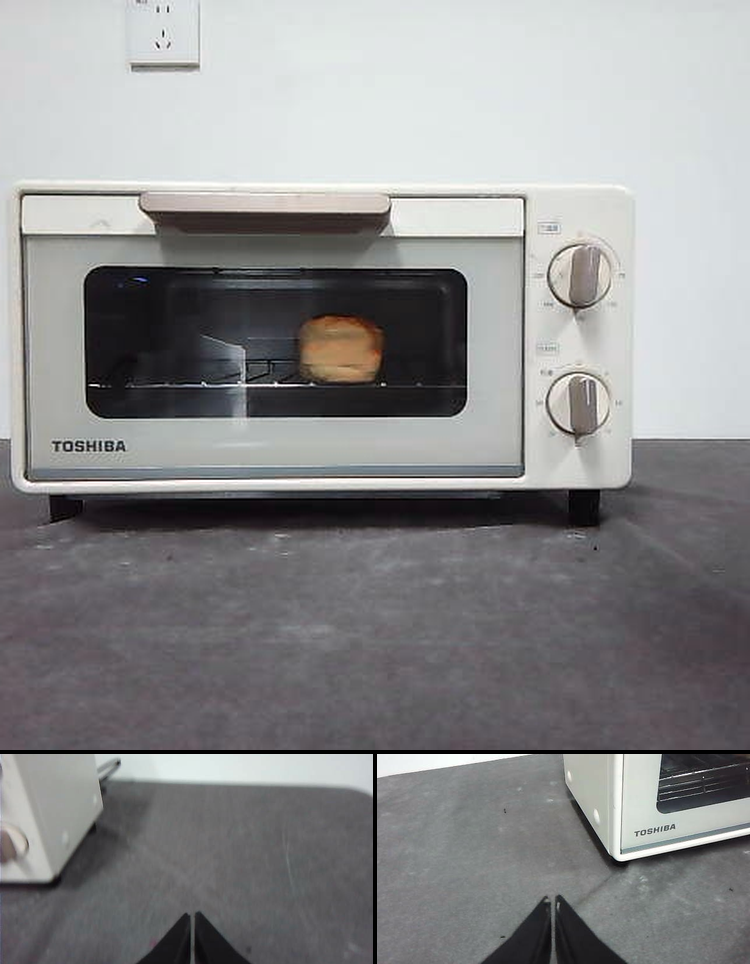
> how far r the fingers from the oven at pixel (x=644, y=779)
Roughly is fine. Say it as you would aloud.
fifteen centimetres
